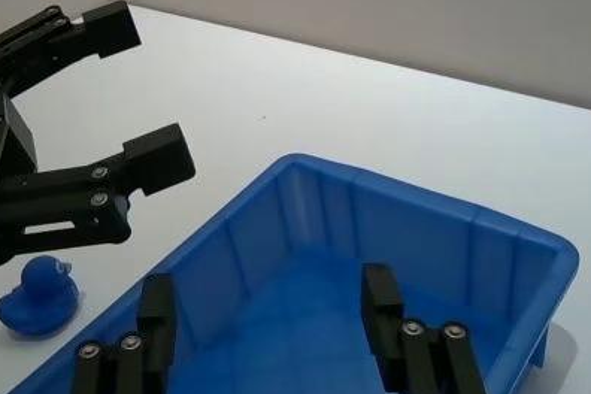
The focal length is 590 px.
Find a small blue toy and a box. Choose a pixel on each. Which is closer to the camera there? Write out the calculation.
Small blue toy: at (39, 300), depth: about 37.8 cm
Box: at (432, 214), depth: about 31.8 cm
Compare the depths: 31.8 < 37.8
Answer: box
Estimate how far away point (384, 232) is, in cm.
35.1
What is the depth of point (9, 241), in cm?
17.5
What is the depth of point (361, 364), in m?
0.323
